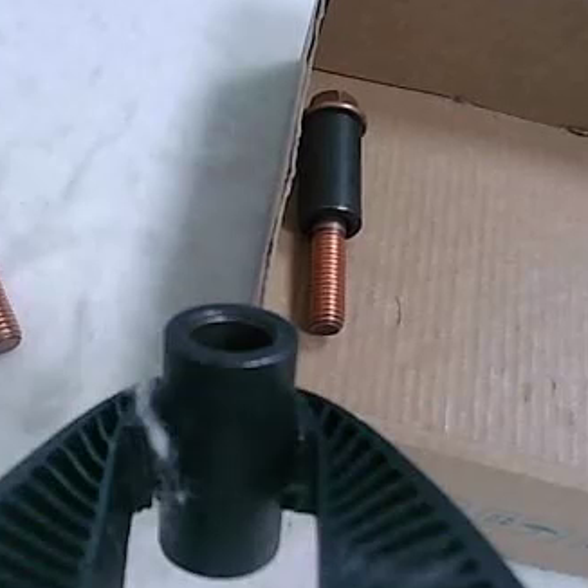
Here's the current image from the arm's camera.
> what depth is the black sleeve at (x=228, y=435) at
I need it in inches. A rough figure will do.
4 in
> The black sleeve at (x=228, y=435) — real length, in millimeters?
41 mm
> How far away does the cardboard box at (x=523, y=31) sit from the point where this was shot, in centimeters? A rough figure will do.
24 cm
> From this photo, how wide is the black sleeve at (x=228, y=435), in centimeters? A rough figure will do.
2 cm
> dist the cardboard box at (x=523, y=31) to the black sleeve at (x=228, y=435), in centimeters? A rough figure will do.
18 cm
